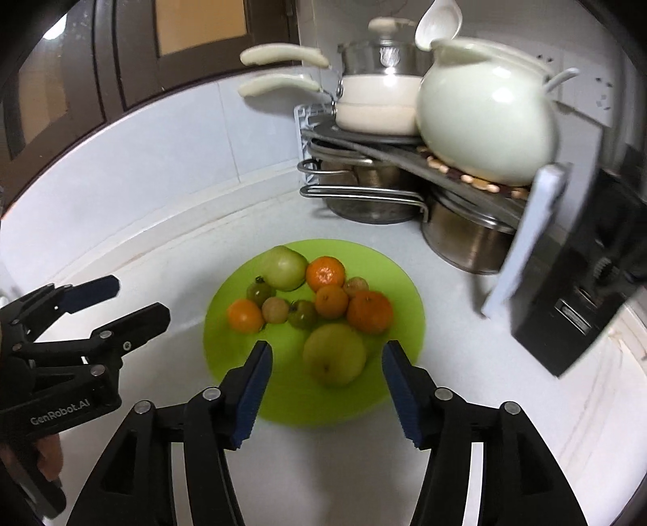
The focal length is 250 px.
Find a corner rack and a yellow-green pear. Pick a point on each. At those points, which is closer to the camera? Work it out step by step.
Corner rack: pixel (364, 141), depth: about 27.7 cm
Yellow-green pear: pixel (335, 354), depth: about 17.5 cm
Comparison: 17.5 < 27.7
Answer: yellow-green pear
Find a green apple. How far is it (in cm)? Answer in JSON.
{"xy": [285, 266], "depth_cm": 25.3}
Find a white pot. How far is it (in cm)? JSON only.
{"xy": [485, 109], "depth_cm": 13.0}
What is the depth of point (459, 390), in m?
0.19
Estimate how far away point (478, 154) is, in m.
0.16
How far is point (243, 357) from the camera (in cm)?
21.8
